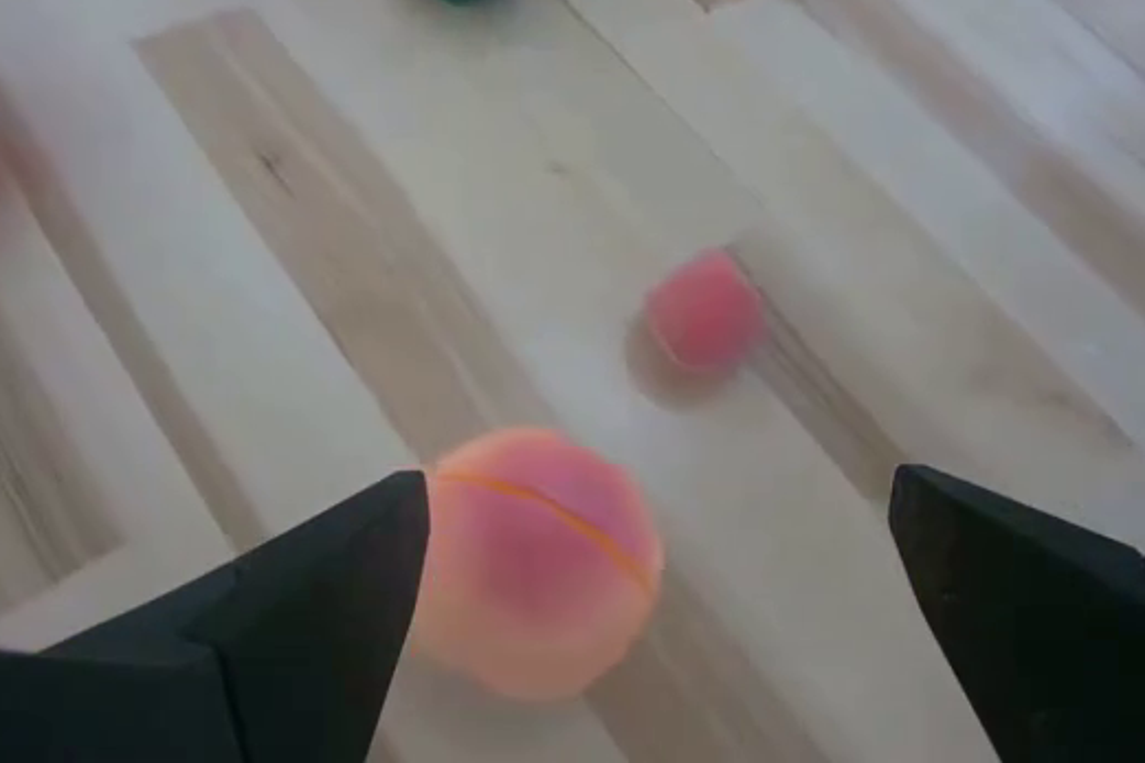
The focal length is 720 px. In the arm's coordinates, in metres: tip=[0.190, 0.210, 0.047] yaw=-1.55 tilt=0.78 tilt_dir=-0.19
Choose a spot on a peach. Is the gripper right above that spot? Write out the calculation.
Peach: at (543, 557)
Where the gripper would land: (623, 523)
Offset right in the image ≈ -0.015 m
Offset up in the image ≈ -0.007 m
Image right, in the arm's axes = (cos(yaw), sin(yaw)) = (cos(-1.55), sin(-1.55)) = (0.021, -1.000)
Image up, in the arm's axes = (-sin(yaw), cos(yaw)) = (1.000, 0.021)
Move = offset right · image right + offset up · image up = -0.015 · (0.021, -1.000) + (-0.007) · (1.000, 0.021) = (-0.007, 0.015) m
Target = tip + move = (0.190, 0.210) + (-0.007, 0.015) = (0.183, 0.225) m
Length of the move = √((-0.007)² + 0.015²) = 0.017 m
Lined up (within 0.02 m)? 0.017 < 0.02, so yes
